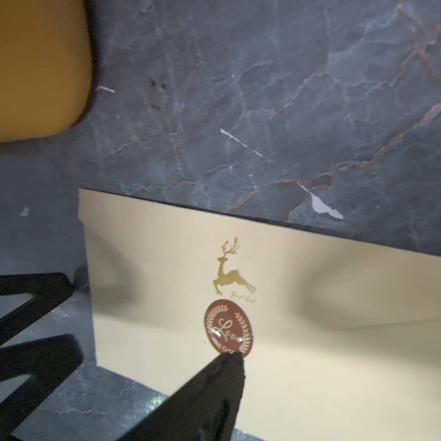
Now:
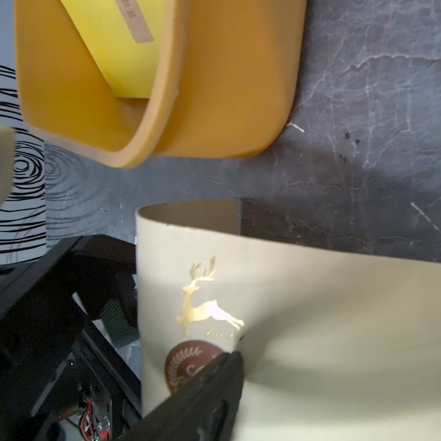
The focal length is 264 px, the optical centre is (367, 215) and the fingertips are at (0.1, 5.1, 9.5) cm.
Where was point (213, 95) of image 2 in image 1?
out of view
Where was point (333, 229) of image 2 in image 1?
[165, 181]
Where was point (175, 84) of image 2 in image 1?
out of view
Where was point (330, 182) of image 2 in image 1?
[151, 134]
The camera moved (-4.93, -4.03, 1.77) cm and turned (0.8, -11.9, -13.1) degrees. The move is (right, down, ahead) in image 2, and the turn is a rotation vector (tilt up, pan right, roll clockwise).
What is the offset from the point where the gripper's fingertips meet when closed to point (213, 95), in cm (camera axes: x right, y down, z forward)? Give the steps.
In image 1: out of view, so can't triangulate
Depth by eye ≈ 10.6 cm
Right of the camera ≈ -6.2 cm
Down from the camera ≈ -4.5 cm
From the fingertips = (right, down, depth) − fingertips = (-6.2, -4.5, 10.6) − (0.1, 5.1, 9.5) = (-6.3, -9.6, 1.1) cm
Between the fingers? no
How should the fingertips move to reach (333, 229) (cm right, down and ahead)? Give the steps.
In image 1: (165, 181)
Lens distortion: small
With the camera's turn undone = (165, 181) rotated by (-0.8, 11.9, 13.1) degrees = (251, 155)
Shift in x = 251 − 333 = -82 px
Pixels from centre = 251 − 367 = -116 px
Depth = (focal length × move right − pixels from centre × move ahead) / shift = (264 × (-4.93) − (-116) × 1.77) / (-82) = (-1301.52 − (-205.32)) / (-82) = -1096.2 / (-82) = 13.4 cm
Right of the camera = (x − centre x) × depth / focal length = (333 − 367) × 13.4 / 264 = -1.7 cm
Down from the camera = (y − centre y) × depth / focal length = (229 − 215) × 13.4 / 264 = 0.7 cm
From the fingertips = (right, down, depth) − fingertips = (-1.7, 0.7, 13.4) − (0.1, 5.1, 9.5) = (-1.8, -4.4, 3.9) cm
Between the fingers? no
